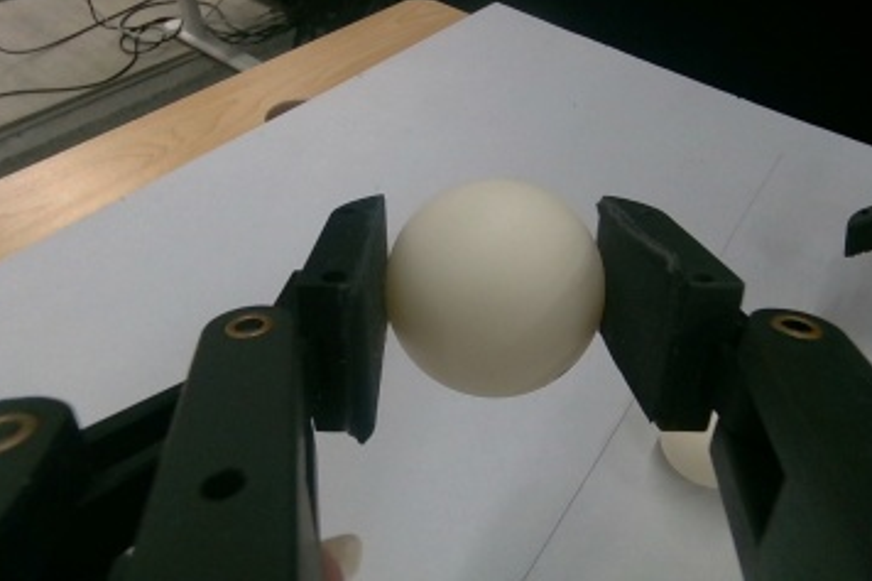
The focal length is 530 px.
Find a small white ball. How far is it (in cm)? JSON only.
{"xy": [496, 280], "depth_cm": 9.7}
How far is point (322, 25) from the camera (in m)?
1.893
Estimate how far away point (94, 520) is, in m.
0.063
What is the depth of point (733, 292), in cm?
7.9
